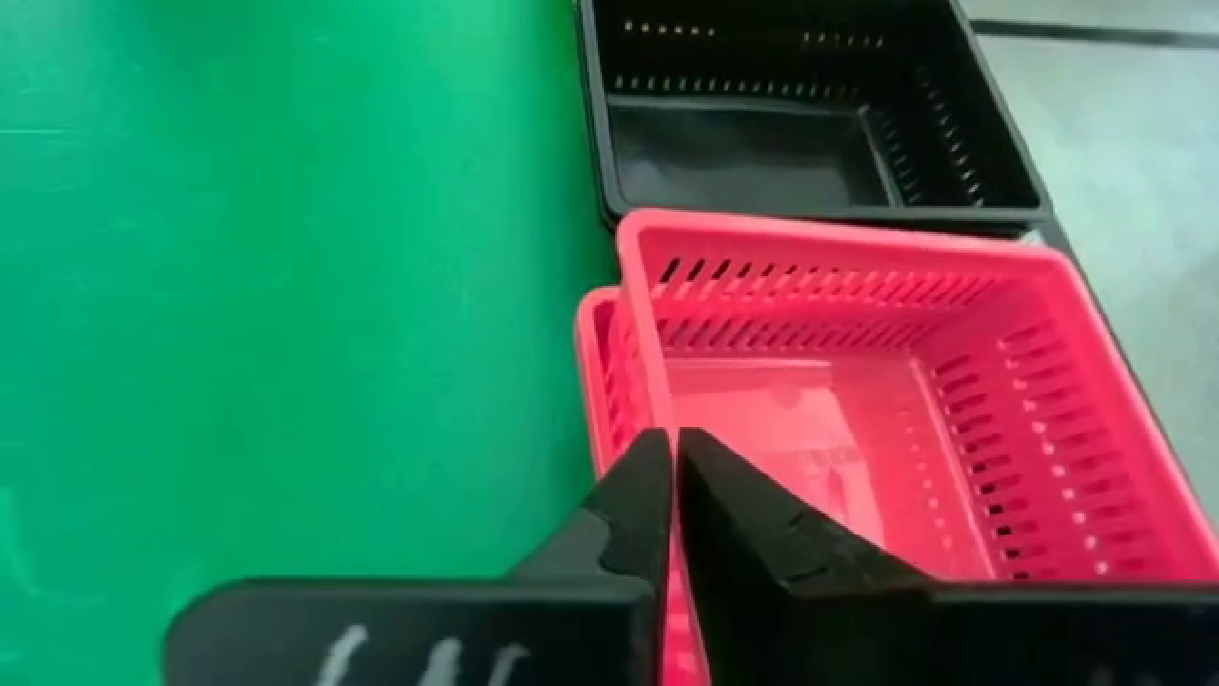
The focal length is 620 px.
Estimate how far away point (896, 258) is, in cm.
16.9
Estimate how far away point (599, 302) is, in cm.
16.0
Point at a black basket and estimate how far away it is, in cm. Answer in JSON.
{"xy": [810, 111], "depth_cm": 28.4}
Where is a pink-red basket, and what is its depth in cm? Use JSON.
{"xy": [890, 359], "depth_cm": 21.8}
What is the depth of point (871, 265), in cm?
17.1
